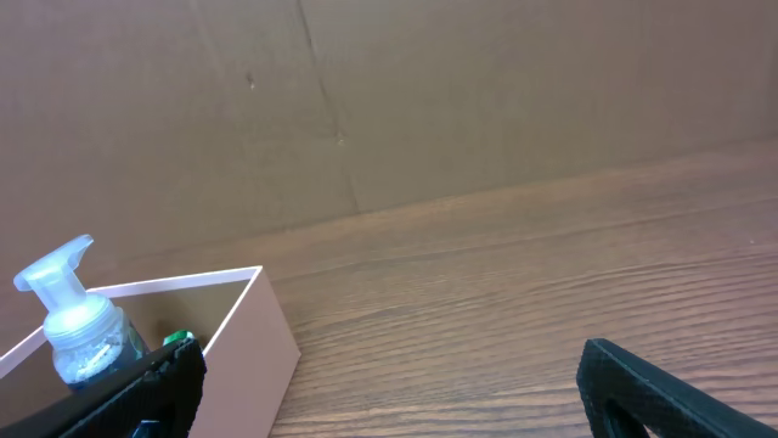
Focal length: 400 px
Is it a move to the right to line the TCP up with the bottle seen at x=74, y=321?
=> no
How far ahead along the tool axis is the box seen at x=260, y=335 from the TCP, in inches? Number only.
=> 6.9
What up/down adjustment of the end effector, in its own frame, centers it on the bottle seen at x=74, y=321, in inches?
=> 4.4 down
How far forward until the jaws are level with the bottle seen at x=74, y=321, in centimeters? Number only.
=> 14.9
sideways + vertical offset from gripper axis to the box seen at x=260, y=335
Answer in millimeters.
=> 101 to the left; 145 down
